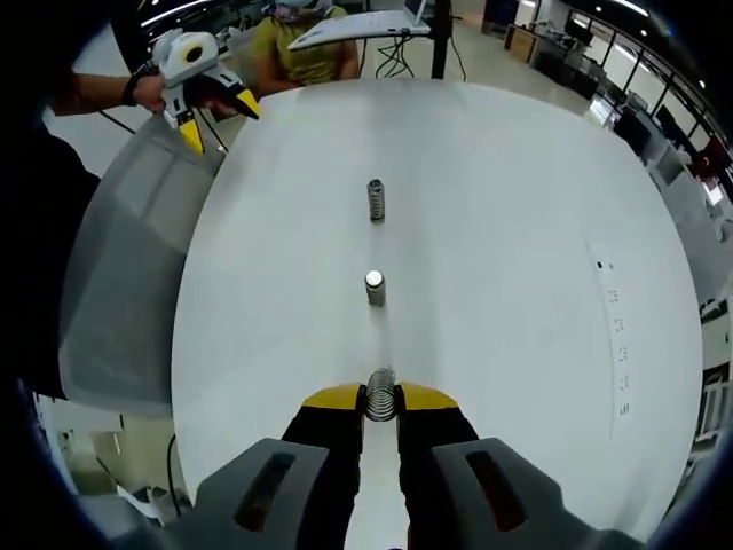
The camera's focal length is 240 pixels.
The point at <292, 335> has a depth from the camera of 0.223 meters.
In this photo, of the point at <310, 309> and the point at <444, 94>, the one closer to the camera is the point at <310, 309>.
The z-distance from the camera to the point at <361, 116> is 0.346 meters.
